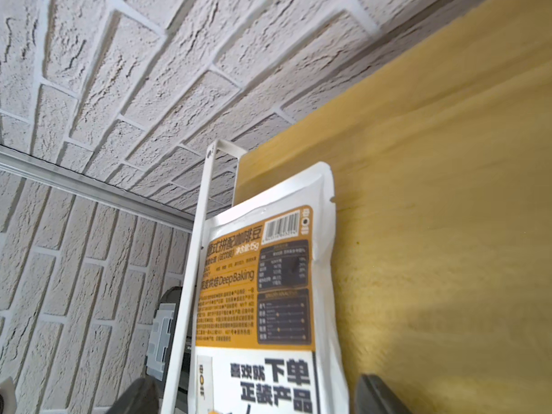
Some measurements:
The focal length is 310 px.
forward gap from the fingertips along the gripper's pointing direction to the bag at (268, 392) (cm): 1.8
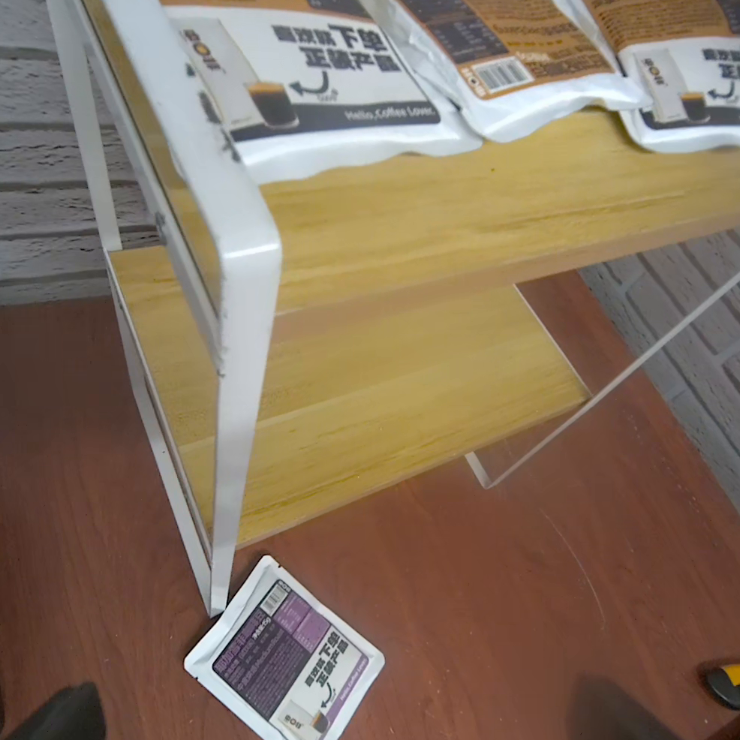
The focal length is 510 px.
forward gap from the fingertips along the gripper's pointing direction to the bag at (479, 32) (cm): 14.6
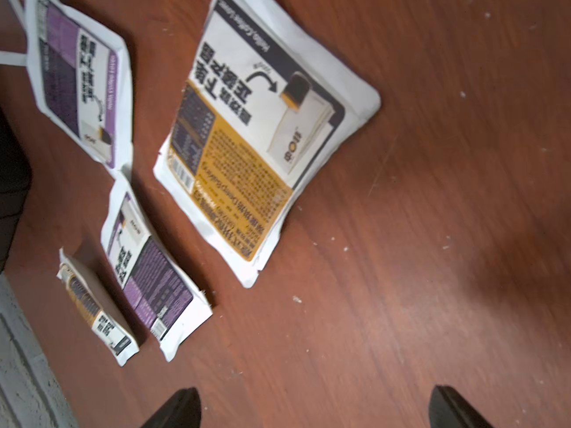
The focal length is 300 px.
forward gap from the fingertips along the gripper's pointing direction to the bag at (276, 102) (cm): 7.7
